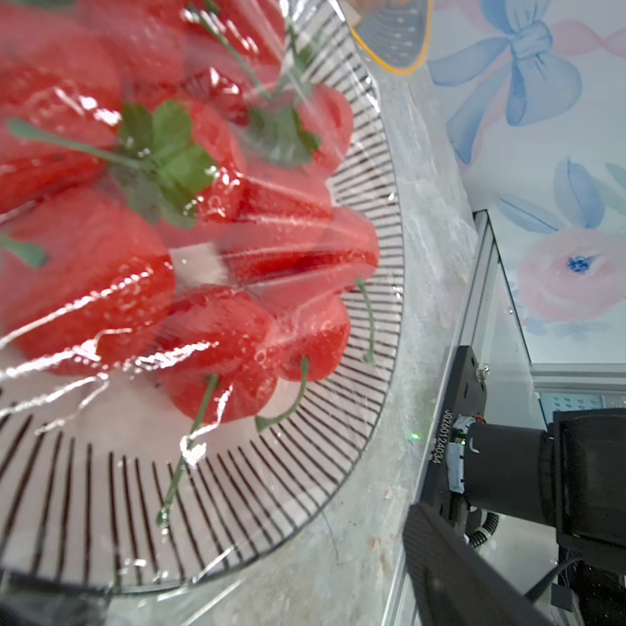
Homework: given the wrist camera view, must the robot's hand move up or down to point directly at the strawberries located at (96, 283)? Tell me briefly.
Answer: Up, in the camera frame.
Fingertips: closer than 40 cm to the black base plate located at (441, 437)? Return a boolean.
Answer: true
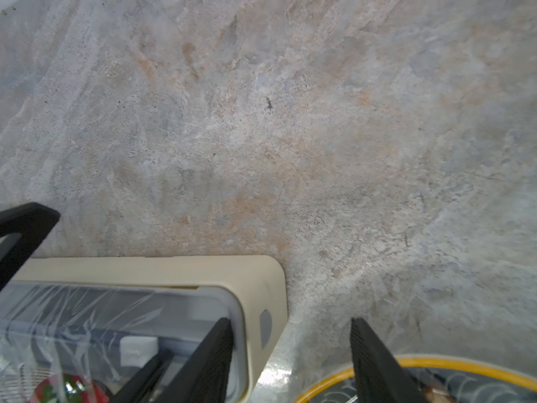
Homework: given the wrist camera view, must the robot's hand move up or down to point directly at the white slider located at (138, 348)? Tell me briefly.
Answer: Down, in the camera frame.
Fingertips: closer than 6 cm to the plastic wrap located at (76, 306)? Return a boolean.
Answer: false
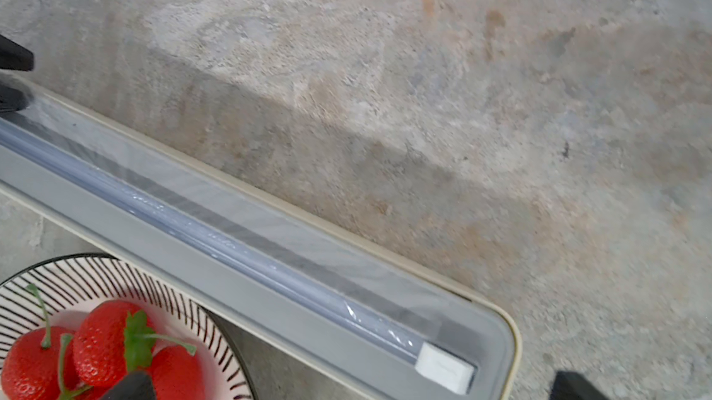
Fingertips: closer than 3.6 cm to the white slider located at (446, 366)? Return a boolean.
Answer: false
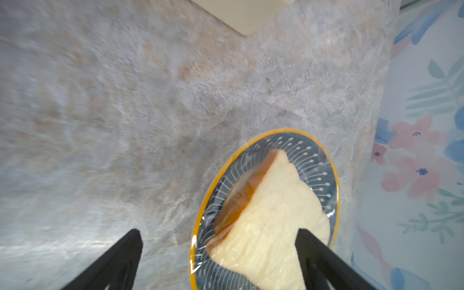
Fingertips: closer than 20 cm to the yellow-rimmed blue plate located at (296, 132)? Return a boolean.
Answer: true
